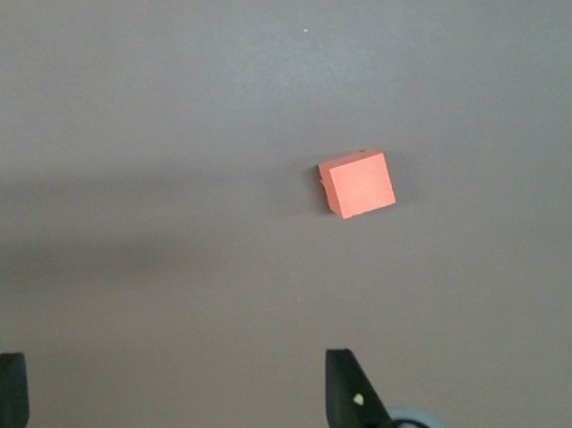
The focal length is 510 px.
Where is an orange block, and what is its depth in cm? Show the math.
Position in the image: (358, 184)
Edge pixels: (326, 193), (388, 173)
Size in pixels = √((388 - 326)² + (193 - 173)²) = 65 px
Real size ≈ 7.0 cm
Distance from the camera = focal length × real size / size in pixels = 510 × 7.0 / 65 = 54.9 cm
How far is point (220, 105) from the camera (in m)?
0.610
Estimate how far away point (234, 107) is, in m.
0.610
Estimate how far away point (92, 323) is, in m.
0.644
